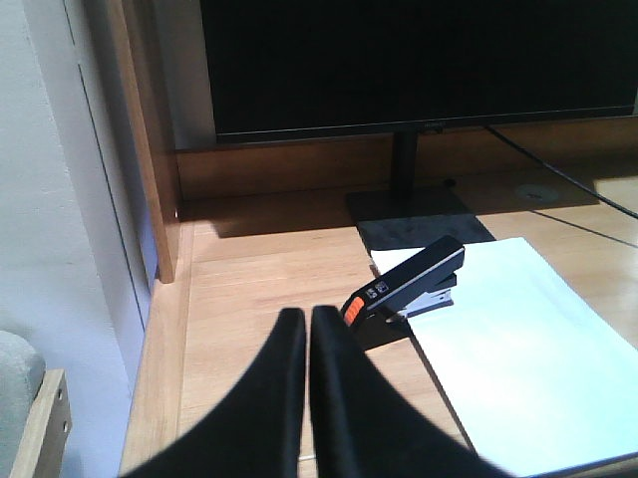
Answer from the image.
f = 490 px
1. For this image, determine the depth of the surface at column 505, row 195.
About 78.1 centimetres from the camera.
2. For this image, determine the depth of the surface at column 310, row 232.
About 69.3 centimetres from the camera.
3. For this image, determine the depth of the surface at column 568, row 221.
About 70.9 centimetres from the camera.
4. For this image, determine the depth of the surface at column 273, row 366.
About 8.6 centimetres from the camera.
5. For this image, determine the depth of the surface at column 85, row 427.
About 68.5 centimetres from the camera.
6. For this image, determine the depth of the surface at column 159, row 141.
About 58.3 centimetres from the camera.
